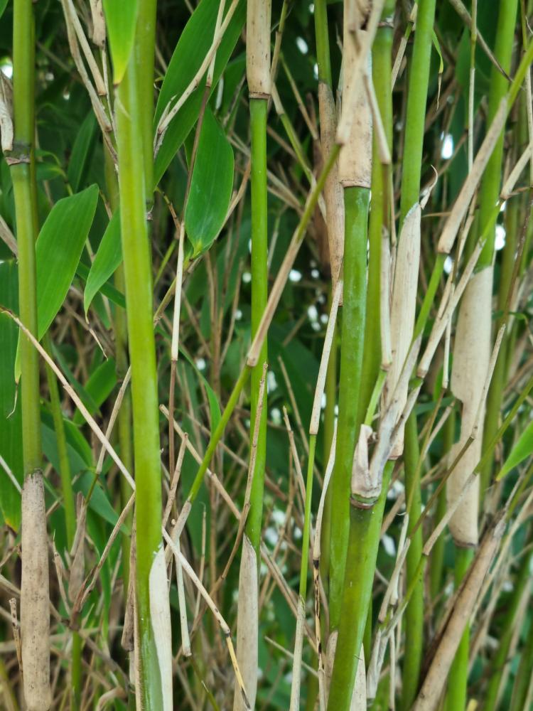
The surface at (507, 11) closer than 0.3 metres to the lens? (Y/N)
=> N
Depth-wise, which is further back, the yellow-green stem seen at (141, 374) or the broad green leaf seen at (61, 252)?
=> the broad green leaf
Say the depth of the bamboo stem seen at (347, 386).
=> 0.467 metres
Depth reading at the green bamboo cane seen at (256, 305)?
=> 0.506 metres
